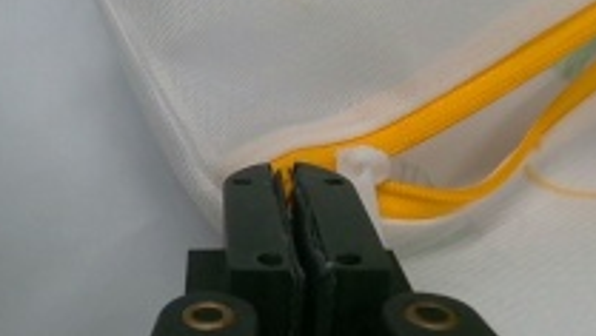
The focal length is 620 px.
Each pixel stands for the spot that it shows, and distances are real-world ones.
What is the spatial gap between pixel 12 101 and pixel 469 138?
4.20 inches

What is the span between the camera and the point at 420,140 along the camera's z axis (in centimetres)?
10.8

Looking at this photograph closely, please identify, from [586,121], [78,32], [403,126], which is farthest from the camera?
[78,32]

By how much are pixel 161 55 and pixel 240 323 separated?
2.69 inches

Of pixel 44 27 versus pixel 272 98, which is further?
pixel 44 27

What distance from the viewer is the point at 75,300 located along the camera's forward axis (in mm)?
116

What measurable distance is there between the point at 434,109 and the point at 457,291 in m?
0.030

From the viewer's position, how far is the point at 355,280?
75mm

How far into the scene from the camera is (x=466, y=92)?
108mm

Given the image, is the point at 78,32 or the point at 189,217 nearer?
the point at 189,217

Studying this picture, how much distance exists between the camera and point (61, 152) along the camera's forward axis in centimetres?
13.8

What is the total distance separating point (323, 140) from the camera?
0.108m

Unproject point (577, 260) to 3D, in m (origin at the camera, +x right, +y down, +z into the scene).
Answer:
(0.053, 0.018, 0.126)

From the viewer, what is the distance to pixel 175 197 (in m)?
0.129

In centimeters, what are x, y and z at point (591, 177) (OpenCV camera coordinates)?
(6.1, 0.2, 13.9)

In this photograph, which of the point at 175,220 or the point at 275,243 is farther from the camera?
the point at 175,220

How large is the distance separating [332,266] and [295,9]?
6.1 cm

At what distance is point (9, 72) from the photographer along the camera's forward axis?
0.153 metres

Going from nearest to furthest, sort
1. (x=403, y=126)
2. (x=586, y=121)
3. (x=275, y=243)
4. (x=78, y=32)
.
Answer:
(x=275, y=243) → (x=403, y=126) → (x=586, y=121) → (x=78, y=32)

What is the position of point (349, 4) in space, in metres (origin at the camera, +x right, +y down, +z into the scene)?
(0.009, -0.031, 0.119)

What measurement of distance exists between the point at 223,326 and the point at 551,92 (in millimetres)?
91

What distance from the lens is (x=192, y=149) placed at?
107mm
